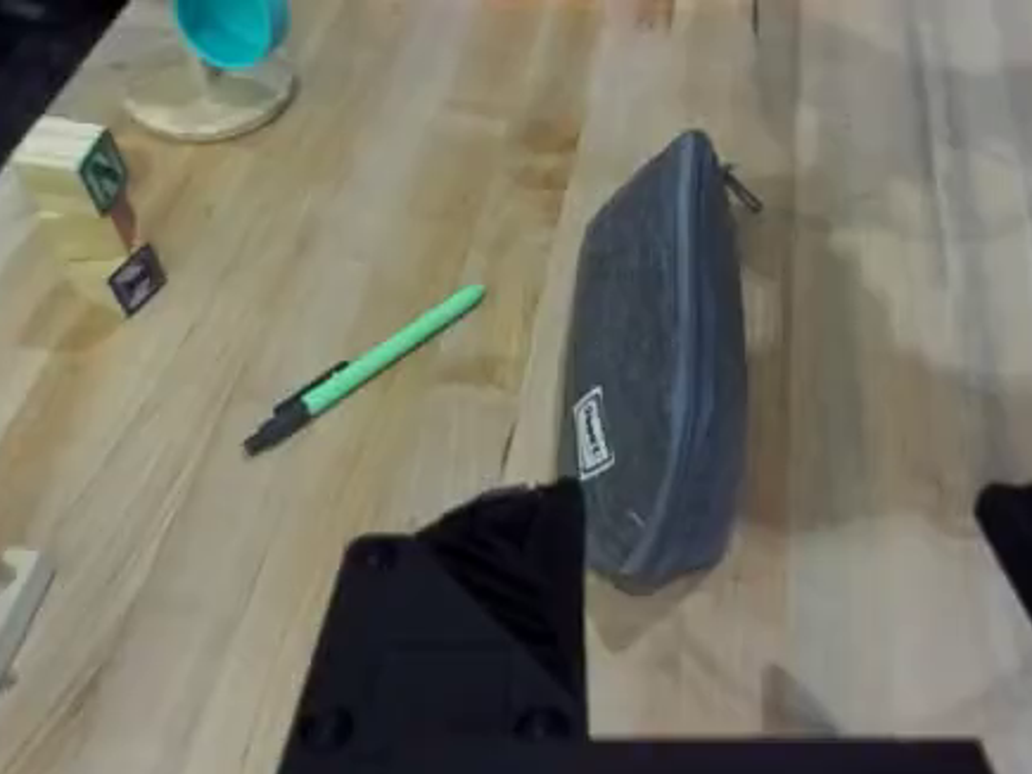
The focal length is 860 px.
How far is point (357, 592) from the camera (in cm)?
13.1
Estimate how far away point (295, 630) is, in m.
0.359
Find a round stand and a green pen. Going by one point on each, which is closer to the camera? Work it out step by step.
Round stand: at (193, 103), depth ≈ 51.5 cm
Green pen: at (323, 392), depth ≈ 41.3 cm
Compare the depths: 41.3 < 51.5
Closer: green pen
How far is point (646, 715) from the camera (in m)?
0.351
